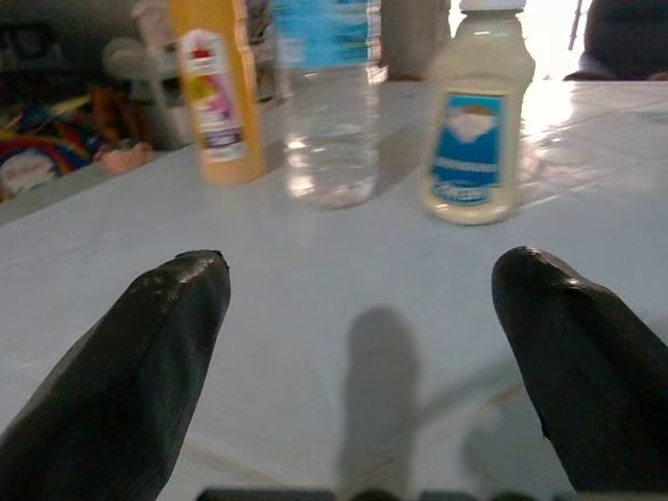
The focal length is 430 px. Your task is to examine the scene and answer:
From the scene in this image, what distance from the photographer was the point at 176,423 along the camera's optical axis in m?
0.071

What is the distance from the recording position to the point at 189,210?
0.304 meters

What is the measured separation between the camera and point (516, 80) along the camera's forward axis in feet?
0.718

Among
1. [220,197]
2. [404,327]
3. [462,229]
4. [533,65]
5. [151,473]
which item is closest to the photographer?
[151,473]

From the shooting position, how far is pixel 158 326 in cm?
6.6

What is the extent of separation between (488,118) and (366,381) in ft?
0.530

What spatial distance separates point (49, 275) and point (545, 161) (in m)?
0.373

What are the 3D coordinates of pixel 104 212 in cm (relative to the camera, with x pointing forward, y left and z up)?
(30.9, 17.0, 2.7)

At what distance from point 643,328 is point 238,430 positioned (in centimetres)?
12.0

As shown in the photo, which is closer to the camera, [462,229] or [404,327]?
[404,327]

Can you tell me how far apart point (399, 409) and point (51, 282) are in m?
0.197

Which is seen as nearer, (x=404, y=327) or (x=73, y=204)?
(x=404, y=327)

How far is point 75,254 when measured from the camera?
254 mm

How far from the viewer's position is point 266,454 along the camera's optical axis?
5.23 inches

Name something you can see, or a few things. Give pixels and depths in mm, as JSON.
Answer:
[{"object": "small white bottle", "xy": [476, 124], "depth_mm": 238}]

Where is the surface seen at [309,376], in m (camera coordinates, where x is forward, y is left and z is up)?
(0.159, 0.010, -0.048)

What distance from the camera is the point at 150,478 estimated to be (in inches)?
2.63

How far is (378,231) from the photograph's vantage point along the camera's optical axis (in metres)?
0.258
